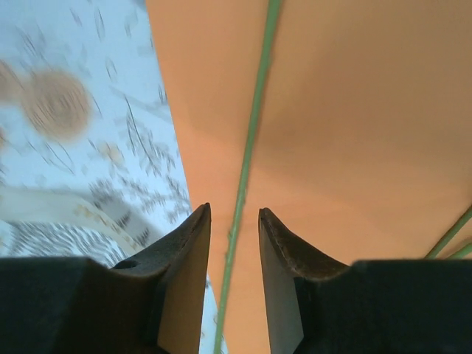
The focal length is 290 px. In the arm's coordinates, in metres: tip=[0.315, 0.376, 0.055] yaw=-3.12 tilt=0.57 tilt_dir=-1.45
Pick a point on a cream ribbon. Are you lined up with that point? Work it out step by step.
Cream ribbon: at (22, 206)
Where the gripper would land: (239, 184)
Gap right in the image ~ -0.156 m
Gap up in the image ~ -0.021 m
Image right, in the arm's axes = (cos(yaw), sin(yaw)) = (cos(-3.12), sin(-3.12)) = (-1.000, -0.022)
Image up, in the arm's axes = (-sin(yaw), cos(yaw)) = (0.022, -1.000)
Move = gap right * image right + gap up * image up = -0.156 * (-1.000, -0.022) + (-0.021) * (0.022, -1.000) = (0.156, 0.024) m
Target = tip + move = (0.315, 0.376) + (0.156, 0.024) = (0.471, 0.400) m
Distance to move = sqrt(0.156**2 + 0.024**2) = 0.158 m
Lined up (within 0.02 m)? 0.158 >= 0.02, so no
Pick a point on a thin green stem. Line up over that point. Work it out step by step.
Thin green stem: at (223, 300)
Where the gripper would land: (239, 184)
Gap right in the image ~ -0.012 m
Gap up in the image ~ -0.096 m
Image right, in the arm's axes = (cos(yaw), sin(yaw)) = (cos(-3.12), sin(-3.12)) = (-1.000, -0.022)
Image up, in the arm's axes = (-sin(yaw), cos(yaw)) = (0.022, -1.000)
Move = gap right * image right + gap up * image up = -0.012 * (-1.000, -0.022) + (-0.096) * (0.022, -1.000) = (0.010, 0.096) m
Target = tip + move = (0.315, 0.376) + (0.010, 0.096) = (0.325, 0.472) m
Distance to move = sqrt(0.010**2 + 0.096**2) = 0.097 m
Lined up before the move (within 0.02 m)? 0.097 >= 0.02, so no
